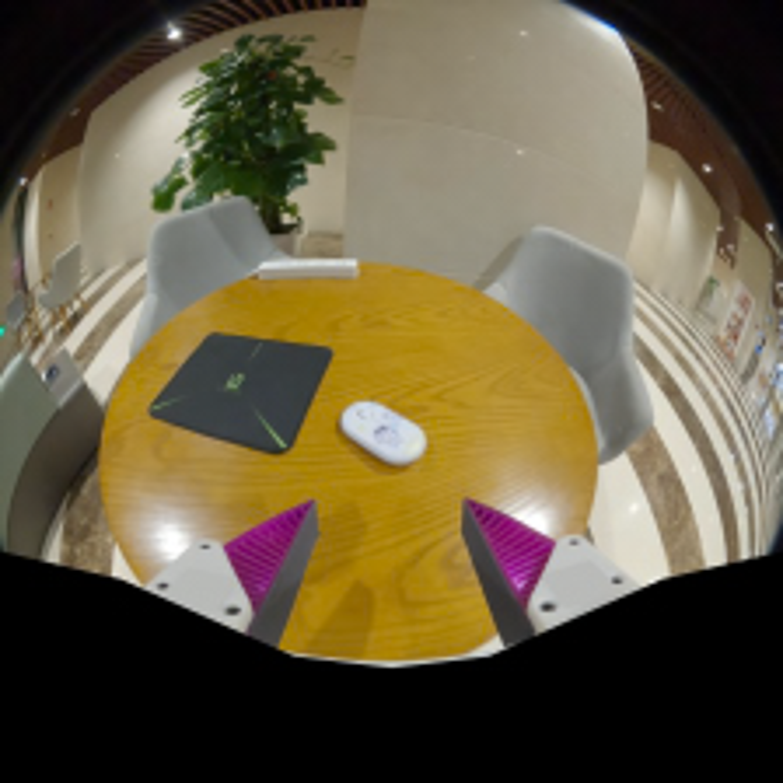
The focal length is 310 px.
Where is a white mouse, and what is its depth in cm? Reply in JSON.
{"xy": [386, 431], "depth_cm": 34.3}
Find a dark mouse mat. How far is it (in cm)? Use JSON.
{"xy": [242, 382], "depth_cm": 40.6}
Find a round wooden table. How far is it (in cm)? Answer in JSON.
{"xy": [456, 351], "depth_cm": 50.3}
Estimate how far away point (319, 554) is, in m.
0.260
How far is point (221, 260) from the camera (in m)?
1.036
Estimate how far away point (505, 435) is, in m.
0.383
